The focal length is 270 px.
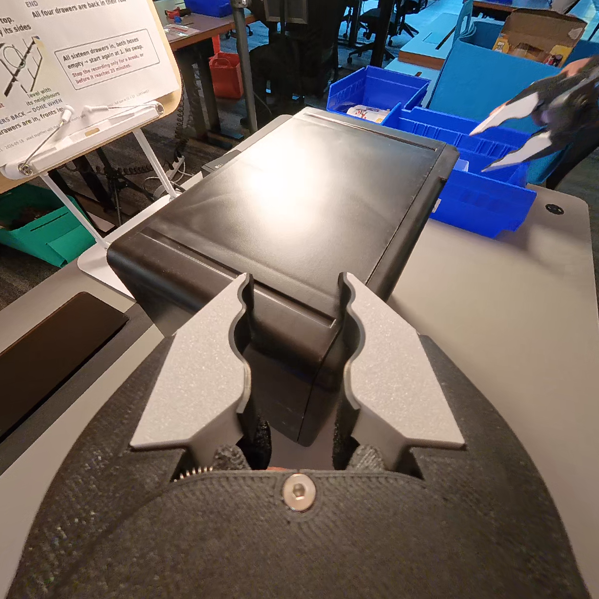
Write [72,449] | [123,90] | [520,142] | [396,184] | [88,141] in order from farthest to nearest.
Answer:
1. [520,142]
2. [123,90]
3. [88,141]
4. [396,184]
5. [72,449]

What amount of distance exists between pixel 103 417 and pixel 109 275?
432mm

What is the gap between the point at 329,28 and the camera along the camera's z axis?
1.967 meters

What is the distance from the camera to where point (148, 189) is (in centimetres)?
188.5

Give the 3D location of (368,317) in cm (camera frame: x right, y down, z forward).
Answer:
(2.6, 0.7, 10.2)

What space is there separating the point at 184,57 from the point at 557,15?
6.380 feet

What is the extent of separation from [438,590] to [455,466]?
2.3 centimetres

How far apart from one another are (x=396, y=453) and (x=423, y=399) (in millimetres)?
16

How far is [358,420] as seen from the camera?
0.069 metres

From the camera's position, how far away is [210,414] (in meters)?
0.067

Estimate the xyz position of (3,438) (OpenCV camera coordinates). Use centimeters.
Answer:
(-32.0, 15.2, 28.9)

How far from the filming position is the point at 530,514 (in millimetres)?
49

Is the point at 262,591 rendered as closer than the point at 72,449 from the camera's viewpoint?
Yes

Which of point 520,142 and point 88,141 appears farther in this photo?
point 520,142

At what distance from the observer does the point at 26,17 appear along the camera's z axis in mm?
280

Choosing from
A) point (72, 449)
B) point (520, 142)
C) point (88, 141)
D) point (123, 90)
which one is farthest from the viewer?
point (520, 142)

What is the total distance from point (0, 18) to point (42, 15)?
0.038 m

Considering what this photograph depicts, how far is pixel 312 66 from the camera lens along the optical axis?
7.079 feet

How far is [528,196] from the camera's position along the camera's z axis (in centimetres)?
43.1

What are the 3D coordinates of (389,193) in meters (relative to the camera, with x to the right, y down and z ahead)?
(0.067, -0.078, 0.205)

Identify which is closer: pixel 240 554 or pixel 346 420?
pixel 240 554

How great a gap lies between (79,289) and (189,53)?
2.120m

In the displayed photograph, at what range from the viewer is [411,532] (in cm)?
4.4
